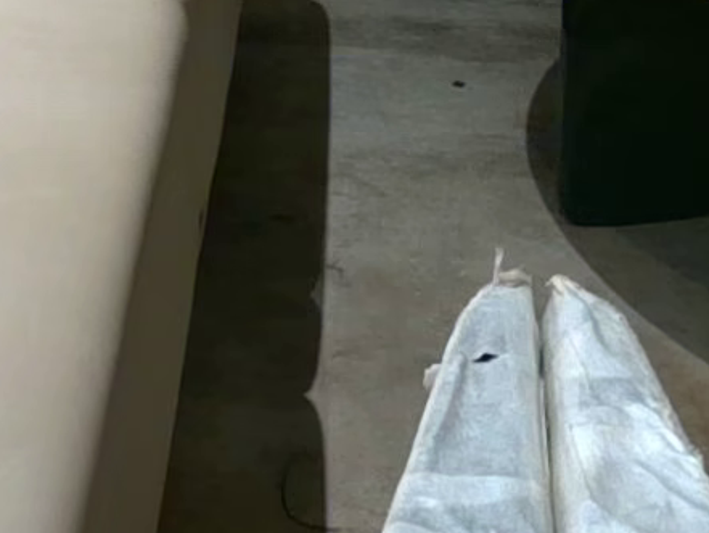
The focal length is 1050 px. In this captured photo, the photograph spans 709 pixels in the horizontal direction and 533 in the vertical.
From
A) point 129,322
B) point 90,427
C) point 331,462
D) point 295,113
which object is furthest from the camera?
point 295,113

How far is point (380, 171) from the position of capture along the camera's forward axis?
1.372 metres

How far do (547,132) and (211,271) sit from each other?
0.551 metres

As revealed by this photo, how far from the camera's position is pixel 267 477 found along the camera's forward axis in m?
0.967

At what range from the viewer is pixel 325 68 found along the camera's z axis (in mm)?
1572

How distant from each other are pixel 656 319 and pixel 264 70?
2.302ft

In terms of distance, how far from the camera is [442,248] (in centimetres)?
125.1

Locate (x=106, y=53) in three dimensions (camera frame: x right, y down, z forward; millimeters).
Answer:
(-154, -131, 684)

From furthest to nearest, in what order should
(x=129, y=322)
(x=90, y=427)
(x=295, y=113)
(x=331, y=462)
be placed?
(x=295, y=113) → (x=331, y=462) → (x=129, y=322) → (x=90, y=427)

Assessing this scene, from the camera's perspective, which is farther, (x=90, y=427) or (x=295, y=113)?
(x=295, y=113)

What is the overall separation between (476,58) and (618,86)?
50.1 cm

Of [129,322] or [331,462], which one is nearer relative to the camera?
[129,322]

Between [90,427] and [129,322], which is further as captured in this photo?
[129,322]

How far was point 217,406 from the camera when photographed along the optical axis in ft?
3.394

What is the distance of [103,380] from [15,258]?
83 mm

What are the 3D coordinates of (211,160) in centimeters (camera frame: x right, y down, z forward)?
(-12.9, -9.4, 98.3)

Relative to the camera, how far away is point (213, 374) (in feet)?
3.500

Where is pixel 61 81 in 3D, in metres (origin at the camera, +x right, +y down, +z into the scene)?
(-0.172, -0.108, 0.648)

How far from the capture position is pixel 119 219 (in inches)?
21.78

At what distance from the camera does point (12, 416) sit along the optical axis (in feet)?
1.434

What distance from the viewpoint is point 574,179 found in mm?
1252

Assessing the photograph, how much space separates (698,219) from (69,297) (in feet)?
3.323

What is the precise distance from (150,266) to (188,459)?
1.384ft
